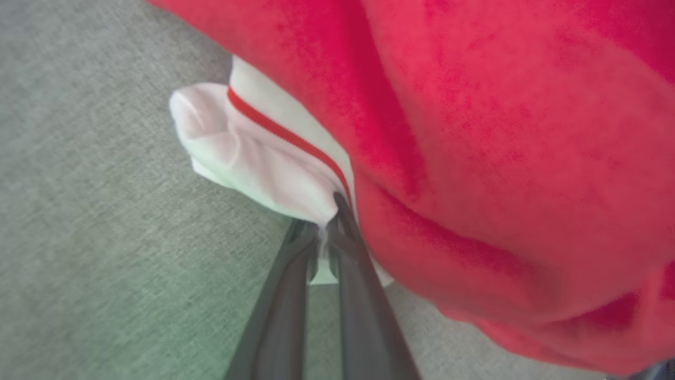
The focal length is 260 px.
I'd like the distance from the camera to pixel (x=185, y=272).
Roughly 8.2 cm from the viewpoint.
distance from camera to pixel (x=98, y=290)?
About 7.9 cm from the camera.
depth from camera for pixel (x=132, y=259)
8.0 cm.
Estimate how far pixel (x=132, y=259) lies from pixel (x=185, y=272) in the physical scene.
Best guess: 1.7 cm.
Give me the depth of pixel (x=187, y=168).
8.2 cm, roughly.
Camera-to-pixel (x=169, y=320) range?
Depth: 8.2 cm.
